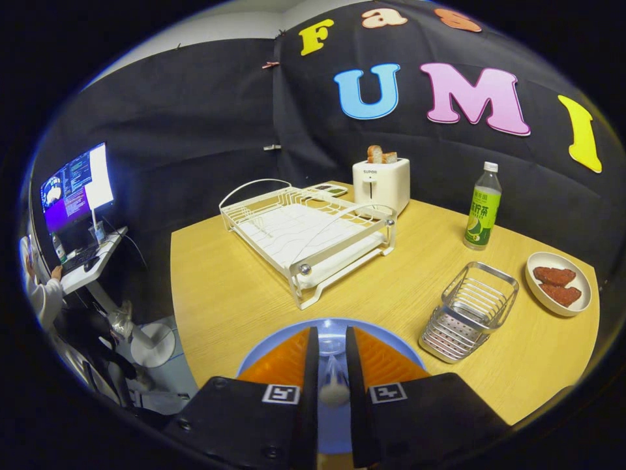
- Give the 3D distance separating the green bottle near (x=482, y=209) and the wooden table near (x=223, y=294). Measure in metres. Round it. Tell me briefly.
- Just about 0.55 m.
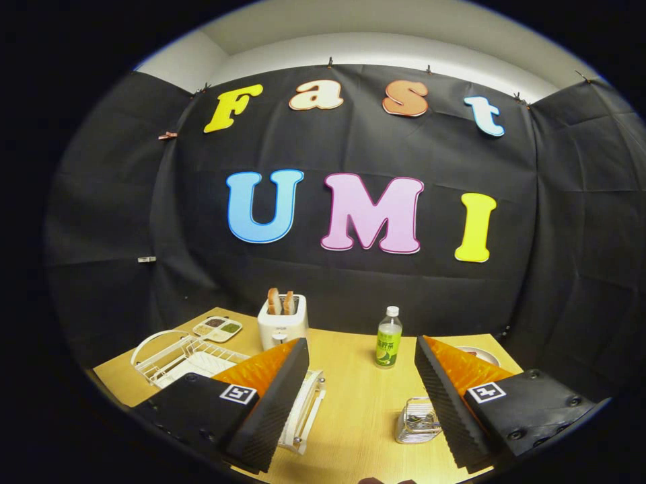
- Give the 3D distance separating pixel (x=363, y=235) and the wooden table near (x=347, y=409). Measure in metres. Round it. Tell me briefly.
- Just about 0.59 m.
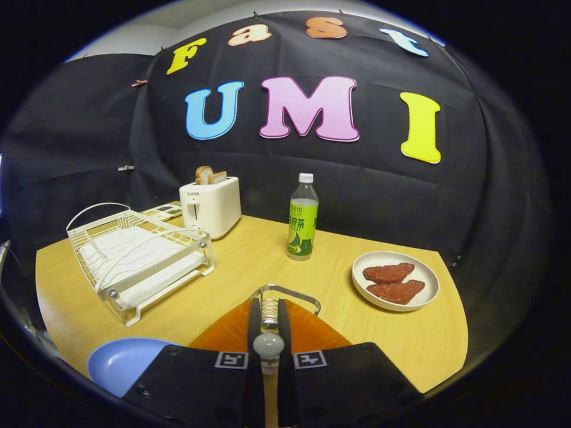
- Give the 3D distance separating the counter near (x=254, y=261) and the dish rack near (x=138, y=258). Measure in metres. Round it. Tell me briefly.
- Just about 0.29 m.
